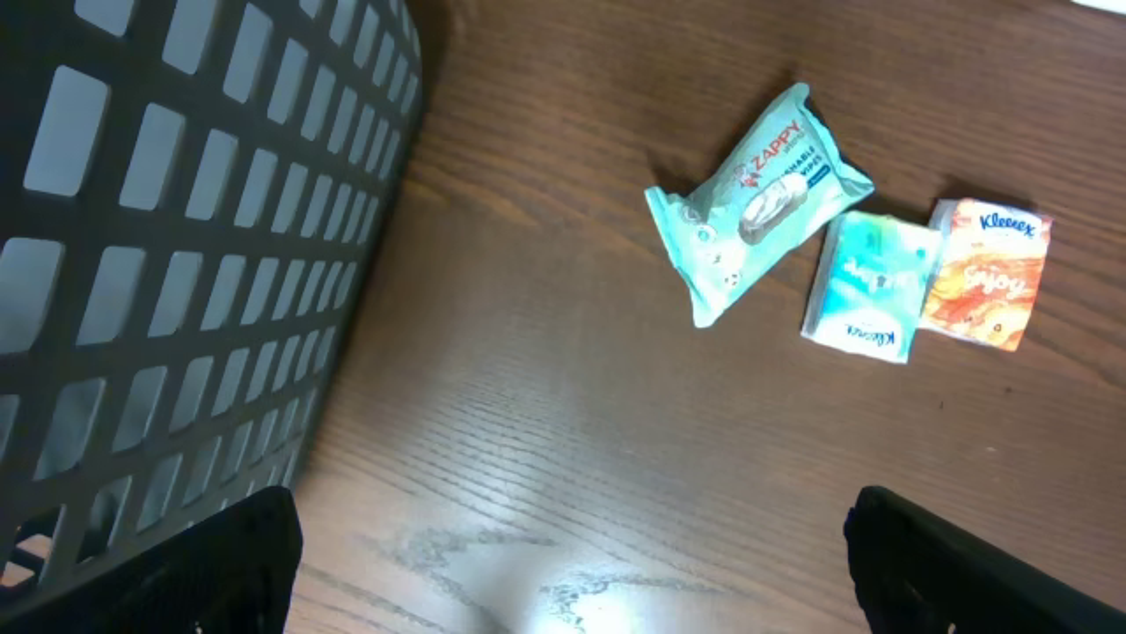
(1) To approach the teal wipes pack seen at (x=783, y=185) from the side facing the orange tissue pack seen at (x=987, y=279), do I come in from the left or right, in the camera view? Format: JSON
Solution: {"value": "right"}
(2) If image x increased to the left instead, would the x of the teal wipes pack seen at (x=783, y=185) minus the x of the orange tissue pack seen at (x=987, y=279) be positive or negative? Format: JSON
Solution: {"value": "positive"}
